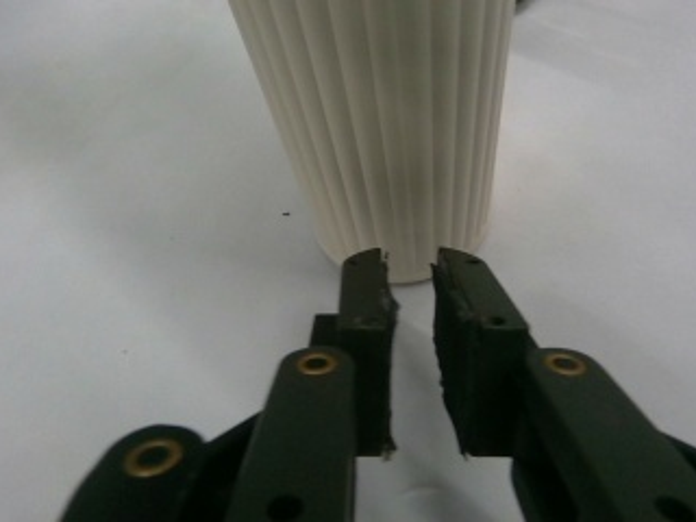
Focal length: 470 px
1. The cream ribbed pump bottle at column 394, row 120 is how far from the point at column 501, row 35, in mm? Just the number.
22
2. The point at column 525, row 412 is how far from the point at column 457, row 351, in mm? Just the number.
15
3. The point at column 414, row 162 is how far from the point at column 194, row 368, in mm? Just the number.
88
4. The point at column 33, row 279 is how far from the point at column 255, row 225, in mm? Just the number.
77
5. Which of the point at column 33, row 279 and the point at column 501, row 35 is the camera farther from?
point at column 33, row 279
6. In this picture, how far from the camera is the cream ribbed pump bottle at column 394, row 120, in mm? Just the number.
83
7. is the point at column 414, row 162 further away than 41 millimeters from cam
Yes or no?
yes
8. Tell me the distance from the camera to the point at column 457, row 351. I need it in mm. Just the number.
81
